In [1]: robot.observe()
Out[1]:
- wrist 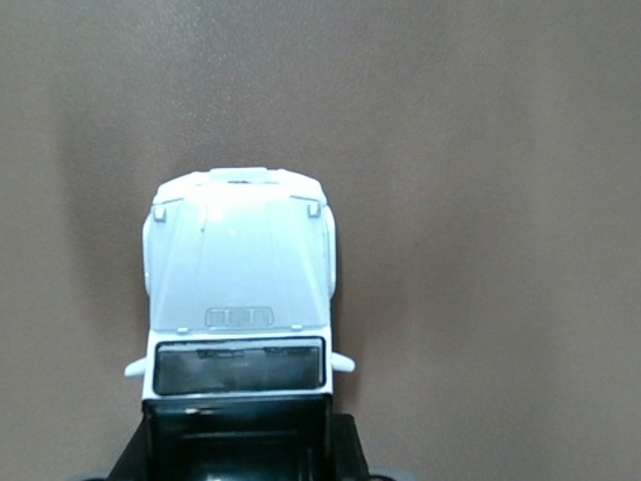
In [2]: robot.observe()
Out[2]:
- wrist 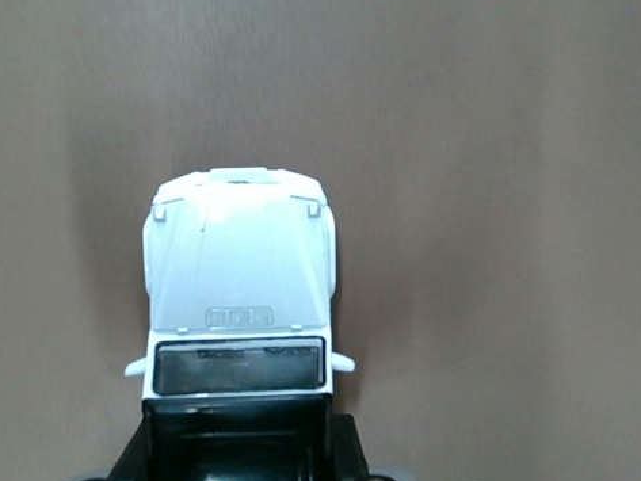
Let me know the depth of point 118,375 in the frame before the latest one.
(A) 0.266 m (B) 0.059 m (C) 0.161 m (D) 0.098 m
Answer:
C
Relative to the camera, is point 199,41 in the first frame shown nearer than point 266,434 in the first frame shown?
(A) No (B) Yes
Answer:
A
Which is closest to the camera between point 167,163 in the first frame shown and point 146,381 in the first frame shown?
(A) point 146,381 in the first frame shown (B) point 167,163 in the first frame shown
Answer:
A
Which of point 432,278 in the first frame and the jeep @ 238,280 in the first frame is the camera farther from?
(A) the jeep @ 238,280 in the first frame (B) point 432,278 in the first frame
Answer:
B
